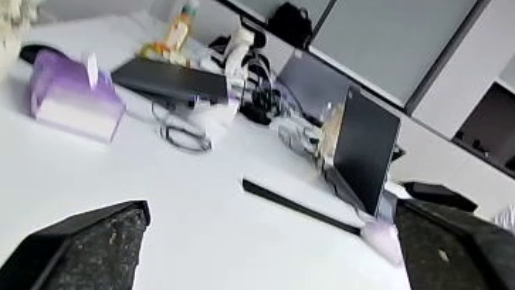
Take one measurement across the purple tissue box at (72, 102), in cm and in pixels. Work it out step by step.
Real size ≈ 8.6 cm
Edges: (63, 128), (86, 68)
Size in pixels = √((86 - 63)² + (128 - 68)²) = 64 px
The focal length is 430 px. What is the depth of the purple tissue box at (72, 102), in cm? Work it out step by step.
Depth = focal length · real size / size in pixels = 430 · 8.6 / 64 = 57.8 cm
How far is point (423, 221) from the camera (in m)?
0.084
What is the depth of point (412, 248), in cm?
8.9
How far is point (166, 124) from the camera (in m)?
0.771
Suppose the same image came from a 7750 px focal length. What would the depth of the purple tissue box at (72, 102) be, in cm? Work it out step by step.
Depth = focal length · real size / size in pixels = 7750 · 8.6 / 64 = 1041.4 cm
